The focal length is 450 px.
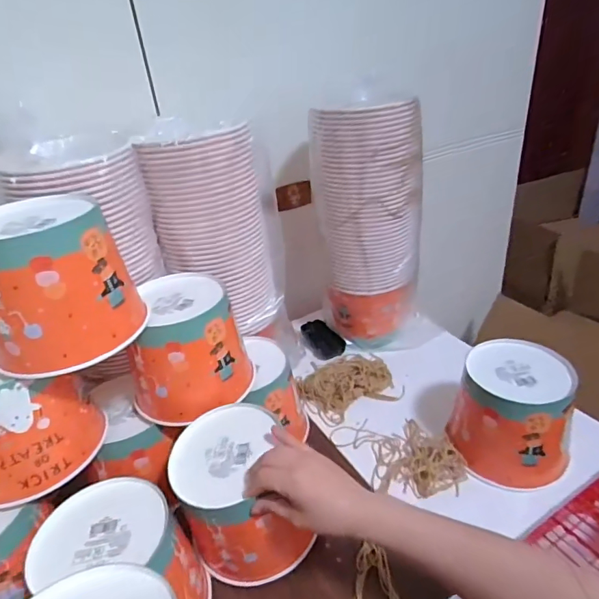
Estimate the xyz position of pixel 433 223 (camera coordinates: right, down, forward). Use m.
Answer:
(0.461, -0.261, 1.546)

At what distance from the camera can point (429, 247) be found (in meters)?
1.583

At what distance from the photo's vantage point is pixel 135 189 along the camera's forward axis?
578 mm

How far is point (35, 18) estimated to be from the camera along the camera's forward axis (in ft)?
2.088

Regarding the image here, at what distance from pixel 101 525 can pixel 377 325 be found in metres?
0.554

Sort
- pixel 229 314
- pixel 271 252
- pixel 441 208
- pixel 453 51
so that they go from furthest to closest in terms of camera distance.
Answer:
pixel 441 208
pixel 453 51
pixel 271 252
pixel 229 314

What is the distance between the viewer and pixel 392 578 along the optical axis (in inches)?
19.83

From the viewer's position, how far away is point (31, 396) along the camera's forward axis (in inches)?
17.90

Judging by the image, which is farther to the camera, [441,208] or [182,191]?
[441,208]

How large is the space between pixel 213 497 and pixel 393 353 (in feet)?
1.598

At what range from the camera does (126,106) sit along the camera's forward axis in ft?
2.329

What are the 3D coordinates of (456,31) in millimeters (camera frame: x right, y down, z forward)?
(422, -721, 1204)

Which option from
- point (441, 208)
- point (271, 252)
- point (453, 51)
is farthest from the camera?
point (441, 208)

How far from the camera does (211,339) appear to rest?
1.733ft

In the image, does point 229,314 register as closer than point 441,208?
Yes

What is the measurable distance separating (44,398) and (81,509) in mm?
122

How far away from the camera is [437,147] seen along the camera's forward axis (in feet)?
4.634

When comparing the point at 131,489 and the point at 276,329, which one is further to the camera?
the point at 276,329

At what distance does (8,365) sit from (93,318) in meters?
0.092

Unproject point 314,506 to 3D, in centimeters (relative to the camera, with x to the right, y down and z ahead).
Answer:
(1.4, 18.8, 40.7)

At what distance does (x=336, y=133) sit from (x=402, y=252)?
0.777 feet

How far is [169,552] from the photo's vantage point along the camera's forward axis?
1.430ft

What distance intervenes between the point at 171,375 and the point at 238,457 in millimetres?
123
